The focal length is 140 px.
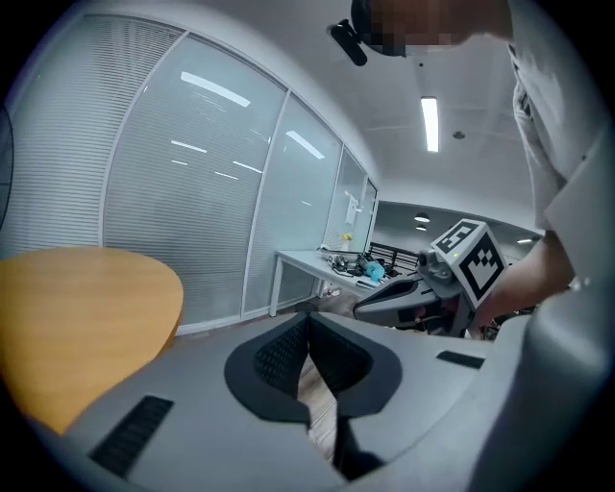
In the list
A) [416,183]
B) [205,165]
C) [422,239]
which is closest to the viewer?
[205,165]

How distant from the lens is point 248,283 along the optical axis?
1.295m

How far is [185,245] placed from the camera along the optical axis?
2.742 feet

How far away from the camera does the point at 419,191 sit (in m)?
2.944

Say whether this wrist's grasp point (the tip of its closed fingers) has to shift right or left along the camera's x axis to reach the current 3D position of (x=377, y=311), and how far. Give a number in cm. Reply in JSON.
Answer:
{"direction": "right", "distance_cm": 7.4}

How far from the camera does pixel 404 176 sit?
3.138m

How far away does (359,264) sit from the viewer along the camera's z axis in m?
1.140

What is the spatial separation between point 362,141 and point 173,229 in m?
3.114

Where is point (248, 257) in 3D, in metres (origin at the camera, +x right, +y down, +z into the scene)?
(-0.529, 0.114, 1.237)

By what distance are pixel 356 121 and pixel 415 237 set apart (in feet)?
17.784

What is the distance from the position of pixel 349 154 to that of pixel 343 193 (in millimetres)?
670

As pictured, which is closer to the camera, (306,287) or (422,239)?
(306,287)

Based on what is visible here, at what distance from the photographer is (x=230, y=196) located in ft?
3.285

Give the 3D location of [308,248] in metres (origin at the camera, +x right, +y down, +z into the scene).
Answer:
(0.015, 0.052, 1.837)

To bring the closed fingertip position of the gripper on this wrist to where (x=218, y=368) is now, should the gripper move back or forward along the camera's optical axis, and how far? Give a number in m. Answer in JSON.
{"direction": "back", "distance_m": 0.061}

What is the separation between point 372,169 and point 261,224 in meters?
2.869

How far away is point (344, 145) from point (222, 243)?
83.51 inches

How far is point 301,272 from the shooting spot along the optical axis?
182.4 cm

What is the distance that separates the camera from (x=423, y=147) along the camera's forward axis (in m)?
2.484

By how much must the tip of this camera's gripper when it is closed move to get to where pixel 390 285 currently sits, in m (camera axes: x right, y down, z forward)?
(0.114, 0.008, 0.083)

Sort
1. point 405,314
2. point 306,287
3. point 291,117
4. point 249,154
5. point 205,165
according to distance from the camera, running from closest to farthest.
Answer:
1. point 405,314
2. point 205,165
3. point 249,154
4. point 291,117
5. point 306,287

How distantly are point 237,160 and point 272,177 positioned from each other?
339 millimetres

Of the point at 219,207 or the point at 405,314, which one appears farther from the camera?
the point at 219,207

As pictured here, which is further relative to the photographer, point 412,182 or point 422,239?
point 422,239

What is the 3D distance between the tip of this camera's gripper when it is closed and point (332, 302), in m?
2.180

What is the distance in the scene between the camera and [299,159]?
1.386m

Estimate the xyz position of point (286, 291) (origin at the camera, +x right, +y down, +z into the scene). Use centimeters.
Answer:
(-25.3, 57.6, 170.0)
